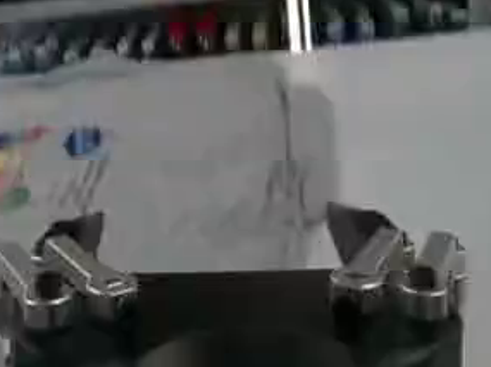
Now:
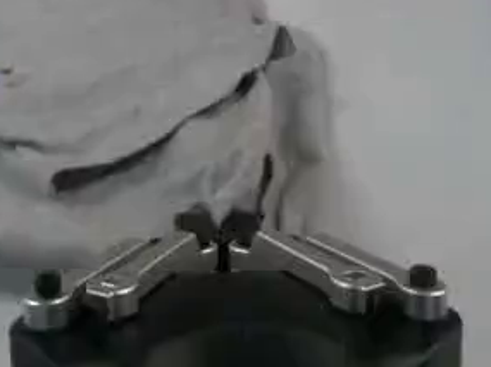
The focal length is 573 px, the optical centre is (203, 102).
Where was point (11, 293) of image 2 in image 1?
out of view
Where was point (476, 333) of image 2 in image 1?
out of view
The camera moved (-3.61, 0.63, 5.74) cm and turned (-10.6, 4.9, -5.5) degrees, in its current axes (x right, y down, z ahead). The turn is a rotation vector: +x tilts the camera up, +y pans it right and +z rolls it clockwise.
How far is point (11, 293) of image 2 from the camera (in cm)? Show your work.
Match in image 1: out of view, so can't triangulate
Depth by eye: about 22.5 cm
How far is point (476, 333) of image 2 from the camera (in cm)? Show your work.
Match in image 1: out of view, so can't triangulate
Depth by eye: about 20.8 cm
